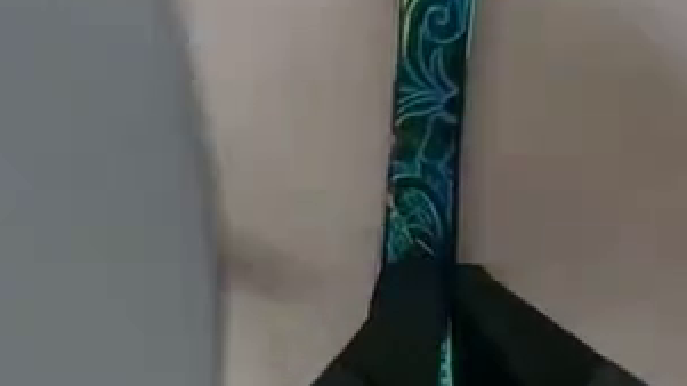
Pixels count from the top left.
Q1. does pixel (x=39, y=330) sit closer to the lens than pixel (x=485, y=177) does
A1. No.

Q2. Depth to pixel (x=361, y=380), please.
A2. 2.8 inches.

Q3. does pixel (x=224, y=334) exceed 3 inches in distance from the camera
A3. Yes.

Q4. Where along the depth axis is pixel (x=222, y=78), counting from the camera?
A4. 4.0 inches.

Q5. So how far away from us is pixel (x=78, y=135) in this picture?
A5. 4.3 inches.

Q6. camera to pixel (x=279, y=30) distance pls
A6. 3.9 inches.

Q7. how far away is pixel (x=224, y=334) from pixel (x=279, y=30)
A7. 1.9 inches.

